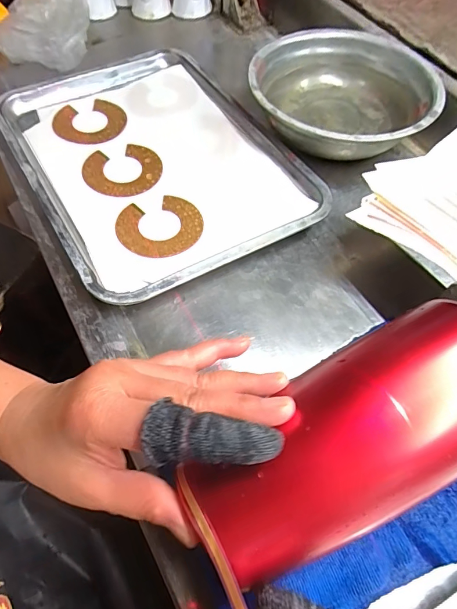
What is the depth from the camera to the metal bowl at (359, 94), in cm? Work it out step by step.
Opposite edges: (250, 89), (446, 89)
Real size across the view ≈ 21.8 cm
Size in the image = 446 - 250 = 196 px
Focal length ≈ 400 px
Depth = focal length * real size / size in the image = 400 * 21.8 / 196 = 44.5 cm
